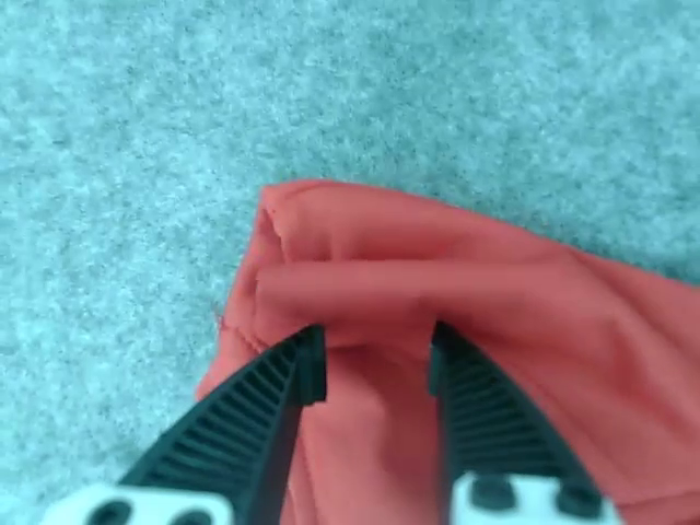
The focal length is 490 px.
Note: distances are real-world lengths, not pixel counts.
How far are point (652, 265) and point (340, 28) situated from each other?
0.12 m

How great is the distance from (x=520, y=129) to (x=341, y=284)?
73 mm

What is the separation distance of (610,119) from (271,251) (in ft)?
0.35

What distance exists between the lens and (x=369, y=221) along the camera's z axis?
136 mm

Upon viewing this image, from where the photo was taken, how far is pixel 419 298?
0.13 m

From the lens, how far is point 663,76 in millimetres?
147

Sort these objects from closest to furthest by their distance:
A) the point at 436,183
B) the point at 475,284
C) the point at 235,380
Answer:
the point at 235,380 → the point at 475,284 → the point at 436,183

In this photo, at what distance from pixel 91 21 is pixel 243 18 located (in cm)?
5.1

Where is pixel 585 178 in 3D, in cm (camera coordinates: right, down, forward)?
(7.1, -2.5, 14.7)

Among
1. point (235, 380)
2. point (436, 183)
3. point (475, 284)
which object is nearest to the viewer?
point (235, 380)

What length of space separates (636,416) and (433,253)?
0.218ft

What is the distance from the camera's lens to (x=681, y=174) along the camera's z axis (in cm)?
14.5

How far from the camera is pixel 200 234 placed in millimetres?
156

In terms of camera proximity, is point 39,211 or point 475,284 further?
point 39,211

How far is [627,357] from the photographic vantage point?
12.6 centimetres

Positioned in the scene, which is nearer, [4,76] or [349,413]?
[349,413]

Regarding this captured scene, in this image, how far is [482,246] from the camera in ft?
0.44

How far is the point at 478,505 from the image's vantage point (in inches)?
2.85

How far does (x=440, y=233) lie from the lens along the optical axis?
135 mm

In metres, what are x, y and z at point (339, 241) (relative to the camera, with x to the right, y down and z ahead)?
(-0.002, -0.006, 0.138)

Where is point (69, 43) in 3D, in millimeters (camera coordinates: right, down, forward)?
(-91, -72, 162)

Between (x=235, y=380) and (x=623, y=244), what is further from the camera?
(x=623, y=244)

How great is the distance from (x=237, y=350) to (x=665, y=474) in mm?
119
